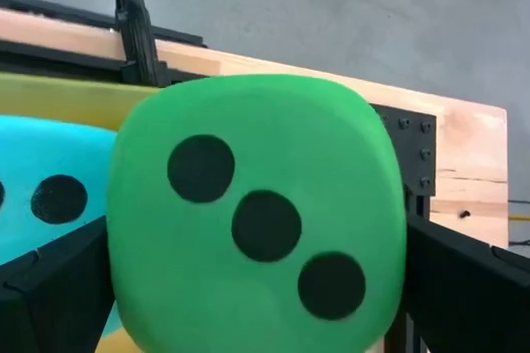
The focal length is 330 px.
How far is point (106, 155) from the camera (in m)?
0.118
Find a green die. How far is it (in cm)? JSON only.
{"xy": [257, 241], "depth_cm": 7.9}
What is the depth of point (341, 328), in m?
0.080
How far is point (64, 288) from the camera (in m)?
0.070
